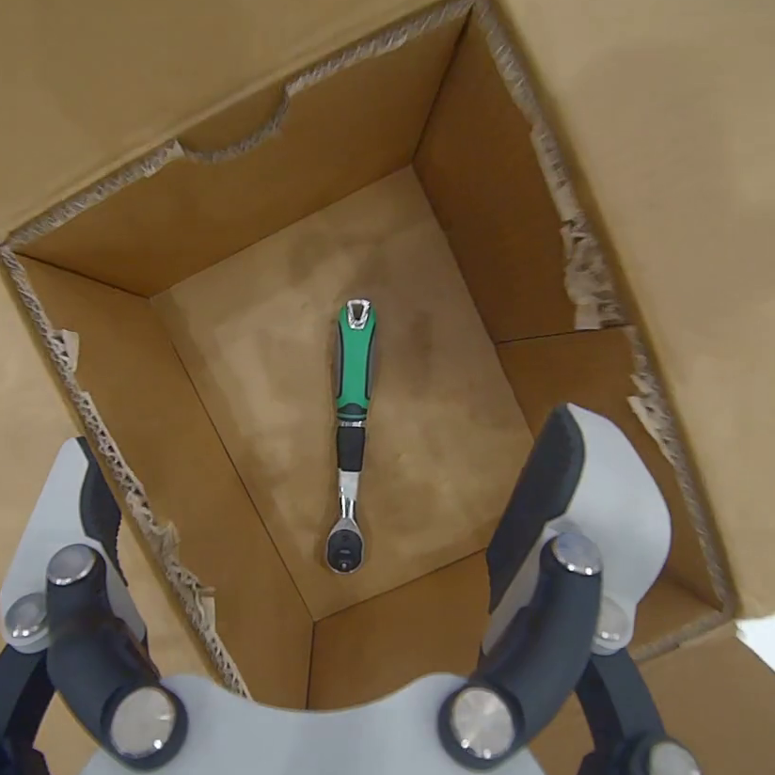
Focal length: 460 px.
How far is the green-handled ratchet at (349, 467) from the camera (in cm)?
33.6
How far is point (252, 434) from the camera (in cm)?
35.6
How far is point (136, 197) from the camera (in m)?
0.209
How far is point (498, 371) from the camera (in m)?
0.351
